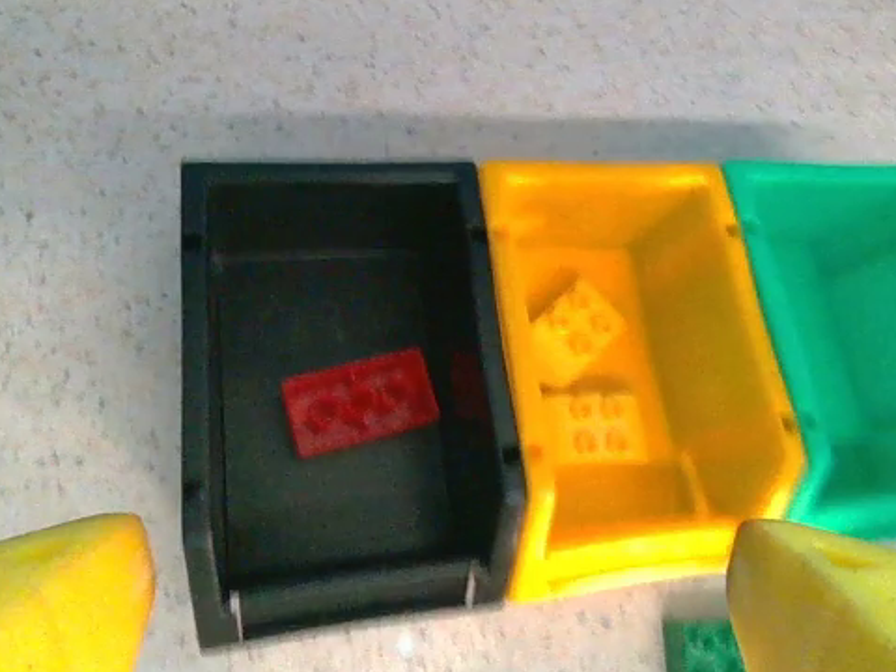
- Suppose the left side of the image were blacked out. Would the yellow container at (658, 426) be hidden?
(A) no
(B) yes
- A
- Standing equally far from each, which of the red lego at (350, 404) or the yellow container at (658, 426) would call for the shorter focal length to fill the shot?
(A) the yellow container
(B) the red lego
- A
